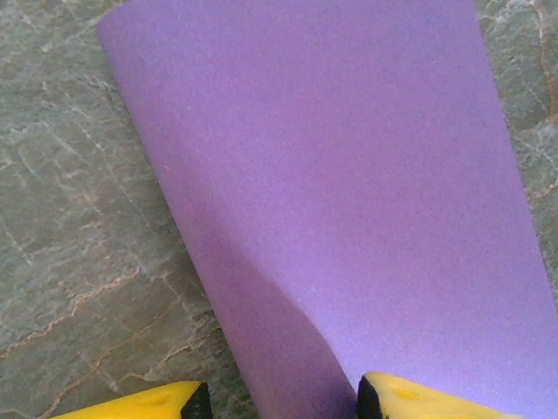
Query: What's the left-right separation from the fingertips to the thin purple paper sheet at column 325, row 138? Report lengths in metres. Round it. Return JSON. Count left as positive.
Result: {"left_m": -0.01}
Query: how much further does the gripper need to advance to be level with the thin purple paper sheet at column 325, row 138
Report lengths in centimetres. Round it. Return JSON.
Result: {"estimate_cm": 3}
